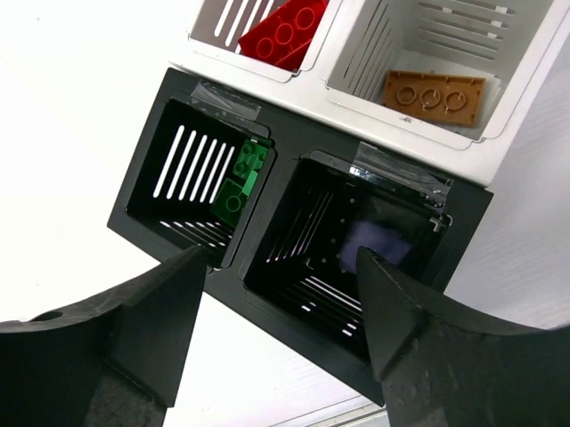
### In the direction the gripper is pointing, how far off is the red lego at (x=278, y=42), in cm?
14.5 cm.

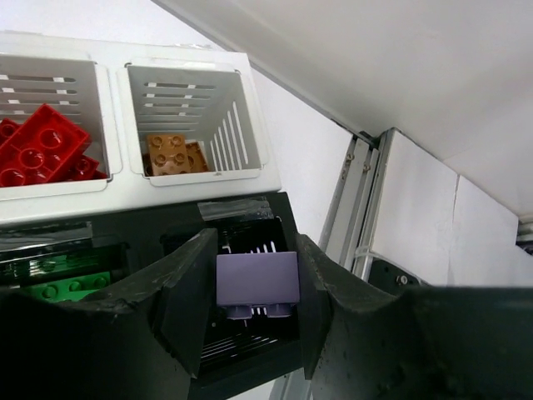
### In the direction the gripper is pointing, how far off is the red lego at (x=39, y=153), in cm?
6.6 cm.

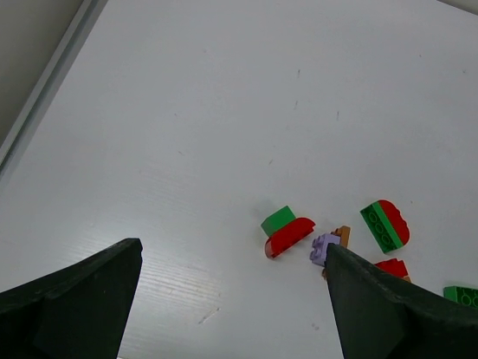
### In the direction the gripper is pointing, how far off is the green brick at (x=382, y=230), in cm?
17.0 cm.

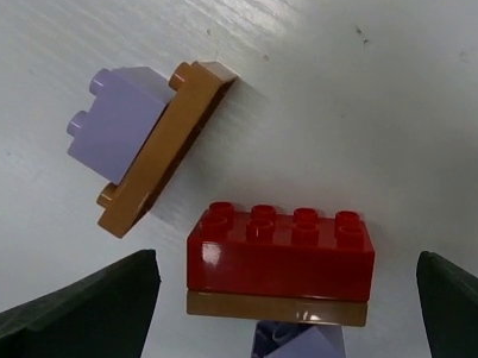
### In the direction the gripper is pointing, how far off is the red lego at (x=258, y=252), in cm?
0.6 cm.

